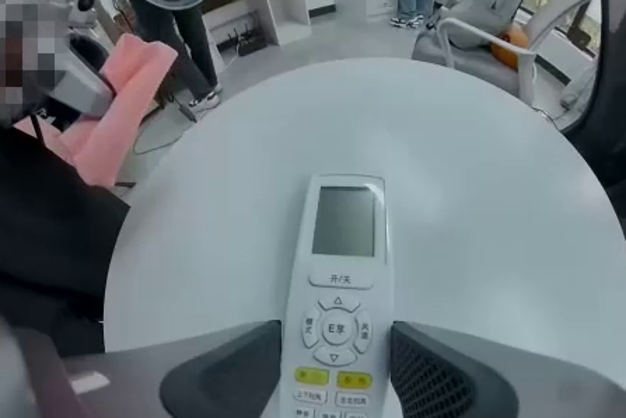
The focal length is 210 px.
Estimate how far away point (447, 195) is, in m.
0.127
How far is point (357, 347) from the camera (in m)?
0.099
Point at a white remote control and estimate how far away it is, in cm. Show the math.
Pixel: (336, 302)
Edges: (285, 312), (392, 319)
Size in the image = √((392 - 285)² + (319 - 312)²) = 107 px
Real size ≈ 5.7 cm
Distance from the camera = focal length · real size / size in the image = 210 · 5.7 / 107 = 11.2 cm
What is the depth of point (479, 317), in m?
0.096
